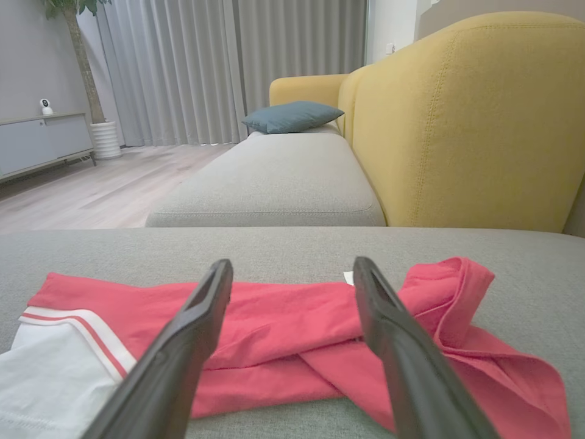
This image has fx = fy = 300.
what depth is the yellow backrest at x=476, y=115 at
The depth is 49.0 cm.
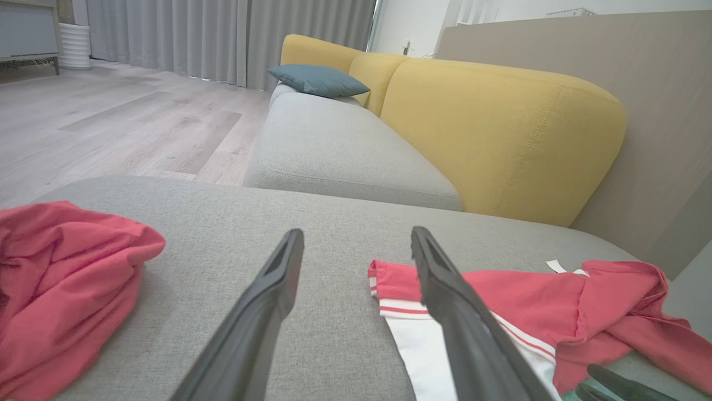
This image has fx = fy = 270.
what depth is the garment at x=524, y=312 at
The depth is 25.5 cm.
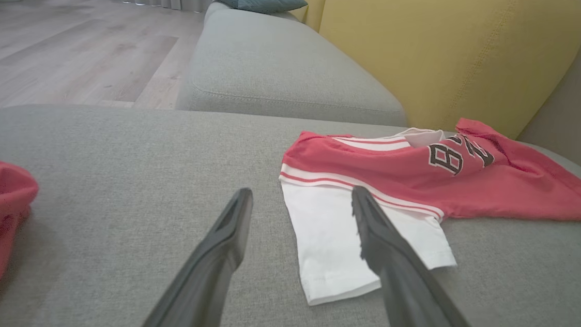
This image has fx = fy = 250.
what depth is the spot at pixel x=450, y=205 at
The depth is 23.8 cm.
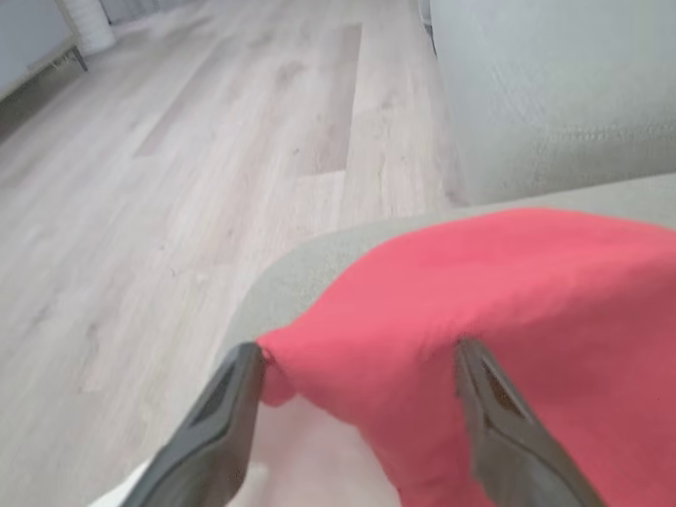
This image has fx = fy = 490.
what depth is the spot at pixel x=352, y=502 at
The depth is 12.9 cm.
